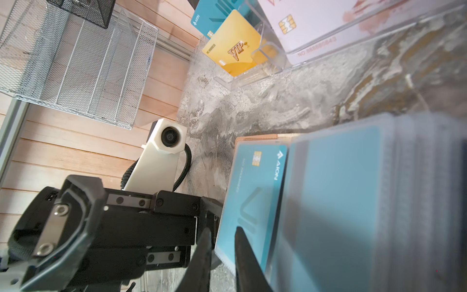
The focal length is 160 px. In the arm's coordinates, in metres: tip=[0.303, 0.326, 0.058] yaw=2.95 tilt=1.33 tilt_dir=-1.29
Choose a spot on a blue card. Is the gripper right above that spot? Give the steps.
Blue card: pixel (253, 192)
Spot straight below the gripper: (220, 236)
Offset right in the picture ≈ 0.000 m
Offset up in the picture ≈ 0.027 m
Picture right, in the arm's axes = (cos(yaw), sin(yaw)) = (cos(2.95), sin(2.95)) = (-0.982, 0.190)
Picture up, in the arm's axes = (-sin(yaw), cos(yaw)) = (-0.190, -0.982)
Move = offset right · picture right + offset up · picture up = 0.000 · (-0.982, 0.190) + 0.027 · (-0.190, -0.982) = (-0.005, -0.027) m
Target = tip + move = (0.303, 0.326) + (-0.005, -0.027) = (0.298, 0.299) m
Length of the move = √((-0.005)² + (-0.027)²) = 0.027 m
Lined up (within 0.02 m)? 0.027 ≥ 0.02, so no
